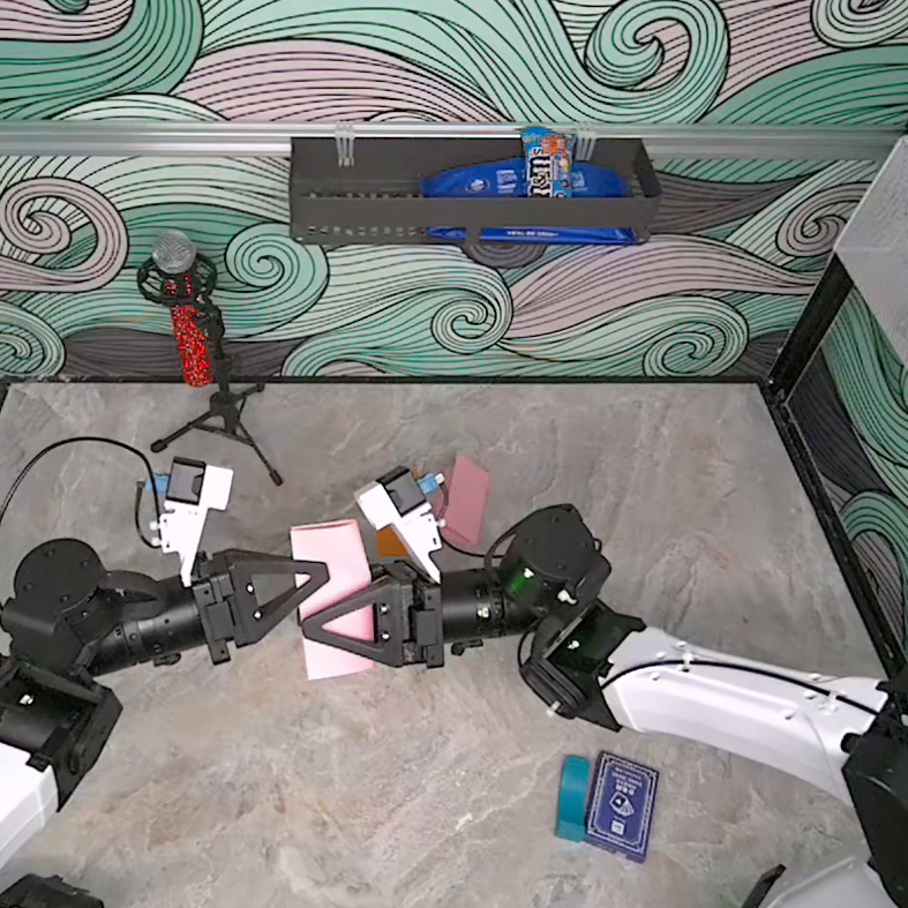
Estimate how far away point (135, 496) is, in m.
0.632
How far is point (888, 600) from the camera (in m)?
1.043
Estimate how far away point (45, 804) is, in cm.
54.0
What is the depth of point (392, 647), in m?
0.630
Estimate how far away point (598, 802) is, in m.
0.836
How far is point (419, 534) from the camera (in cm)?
65.3
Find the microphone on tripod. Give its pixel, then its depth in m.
(174, 274), 1.016 m
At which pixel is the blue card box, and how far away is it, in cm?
(625, 792), 83.9 cm
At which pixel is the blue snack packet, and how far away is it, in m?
(548, 170), 0.917 m
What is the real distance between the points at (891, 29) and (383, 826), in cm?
98.9
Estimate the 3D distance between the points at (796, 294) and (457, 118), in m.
0.559
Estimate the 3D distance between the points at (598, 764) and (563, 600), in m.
0.369
